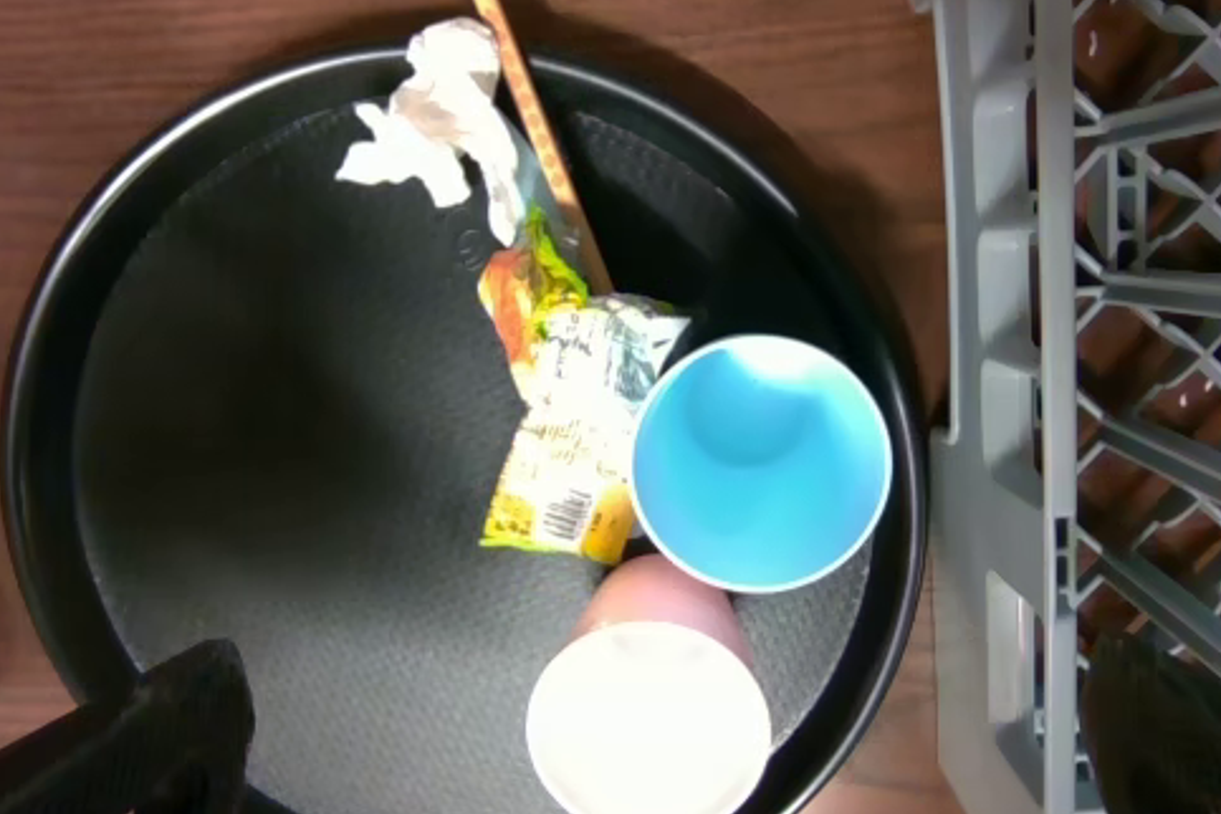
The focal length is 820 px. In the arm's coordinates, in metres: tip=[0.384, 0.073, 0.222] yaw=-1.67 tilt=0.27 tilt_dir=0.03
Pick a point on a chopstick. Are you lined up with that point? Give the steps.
Chopstick: at (524, 104)
Spot straight below the gripper: (689, 407)
Error right in the image: about -0.056 m
Error up in the image: about 0.105 m
Image right, in the arm's axes = (cos(yaw), sin(yaw)) = (cos(-1.67), sin(-1.67)) = (-0.099, -0.995)
Image up, in the arm's axes = (-sin(yaw), cos(yaw)) = (0.995, -0.099)
Move = error right * image right + error up * image up = -0.056 * (-0.099, -0.995) + 0.105 * (0.995, -0.099) = (0.110, 0.045) m
Target = tip + move = (0.384, 0.073) + (0.110, 0.045) = (0.494, 0.118) m
Length of the move = sqrt(0.110^2 + 0.045^2) = 0.119 m
Lined up (within 0.02 m)? 0.119 >= 0.02, so no
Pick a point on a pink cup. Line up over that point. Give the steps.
Pink cup: at (648, 711)
Spot straight below the gripper: (689, 407)
Error right in the image: about -0.011 m
Error up in the image: about -0.087 m
Image right, in the arm's axes = (cos(yaw), sin(yaw)) = (cos(-1.67), sin(-1.67)) = (-0.099, -0.995)
Image up, in the arm's axes = (-sin(yaw), cos(yaw)) = (0.995, -0.099)
Move = error right * image right + error up * image up = -0.011 * (-0.099, -0.995) + (-0.087) * (0.995, -0.099) = (-0.085, 0.020) m
Target = tip + move = (0.384, 0.073) + (-0.085, 0.020) = (0.299, 0.093) m
Length of the move = sqrt((-0.085)^2 + 0.020^2) = 0.087 m
Lined up before the move (within 0.02 m)? 0.087 >= 0.02, so no
